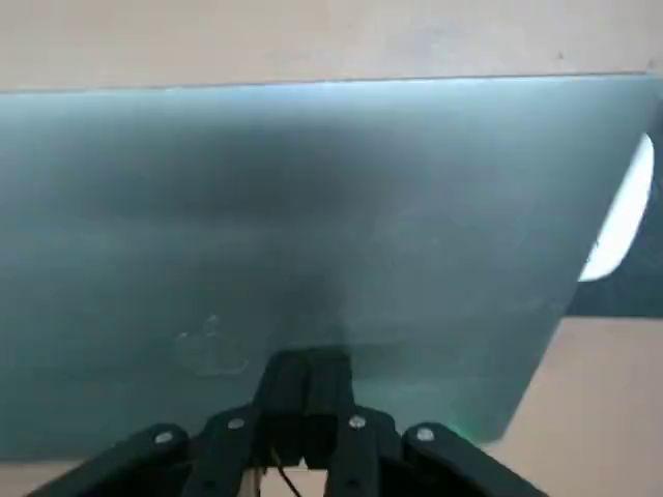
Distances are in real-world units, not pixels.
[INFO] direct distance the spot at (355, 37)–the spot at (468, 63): 7.8 centimeters
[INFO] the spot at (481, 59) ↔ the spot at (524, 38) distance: 3.1 centimeters
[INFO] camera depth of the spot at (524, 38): 26.4 centimeters
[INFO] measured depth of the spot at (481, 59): 26.8 centimeters
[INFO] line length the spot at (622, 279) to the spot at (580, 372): 8.5 centimeters
